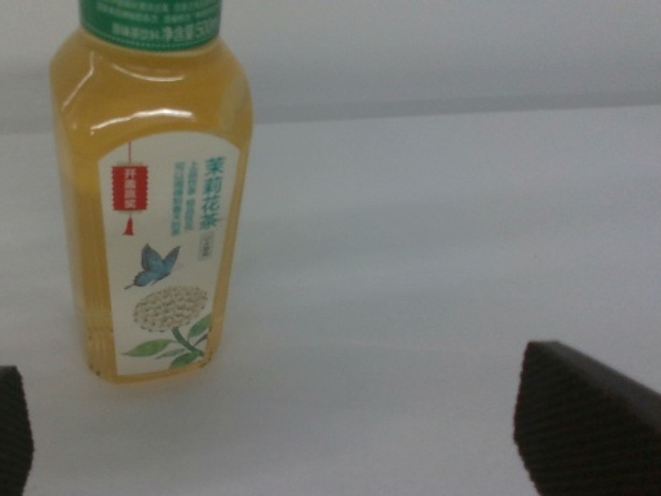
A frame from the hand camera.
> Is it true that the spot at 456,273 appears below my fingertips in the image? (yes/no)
No.
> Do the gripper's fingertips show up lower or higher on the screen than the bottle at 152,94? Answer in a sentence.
In the shot, the gripper's fingertips appear lower than the bottle at 152,94.
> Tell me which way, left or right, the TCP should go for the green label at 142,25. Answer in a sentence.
With the gripper as reference, the green label at 142,25 sits to the left.
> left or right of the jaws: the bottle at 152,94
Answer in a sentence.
With respect to the fingers, the bottle at 152,94 is located on the left.
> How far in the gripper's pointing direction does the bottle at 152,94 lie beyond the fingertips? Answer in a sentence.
For the fingertips to be even with the bottle at 152,94, the arm must advance 3.2 in.
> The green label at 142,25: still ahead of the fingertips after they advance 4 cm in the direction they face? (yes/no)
yes
